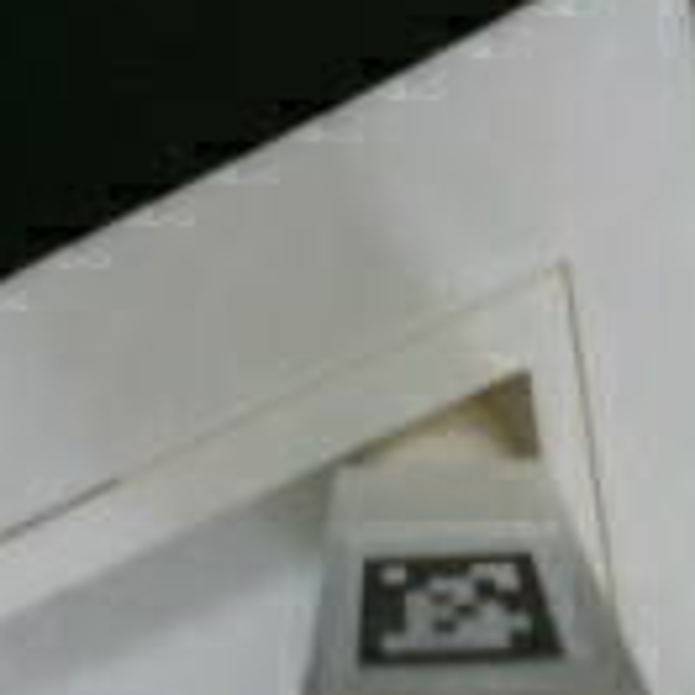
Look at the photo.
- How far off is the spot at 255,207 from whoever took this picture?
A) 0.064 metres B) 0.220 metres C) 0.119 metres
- C
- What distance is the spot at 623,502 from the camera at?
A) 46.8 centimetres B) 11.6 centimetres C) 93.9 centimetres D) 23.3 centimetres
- B
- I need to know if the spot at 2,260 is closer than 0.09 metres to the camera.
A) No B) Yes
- A
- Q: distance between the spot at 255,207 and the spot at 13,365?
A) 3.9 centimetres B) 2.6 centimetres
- A
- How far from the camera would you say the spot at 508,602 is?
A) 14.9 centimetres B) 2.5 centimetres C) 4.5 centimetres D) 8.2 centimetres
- D
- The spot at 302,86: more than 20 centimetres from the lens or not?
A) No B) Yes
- A
